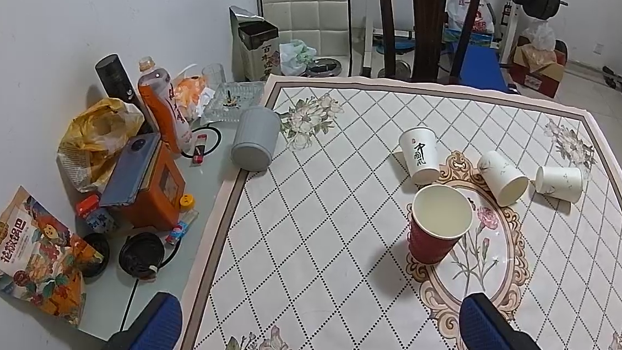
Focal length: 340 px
To put the bottle near [155, 84] on the opposite side of the red paper cup in the camera's view, should it be moved left or right?
A) right
B) left
Answer: A
If this image were shown on a transparent display and viewed from its back, is the red paper cup to the right or left of the bottle near [155, 84]?
A) left
B) right
Answer: A
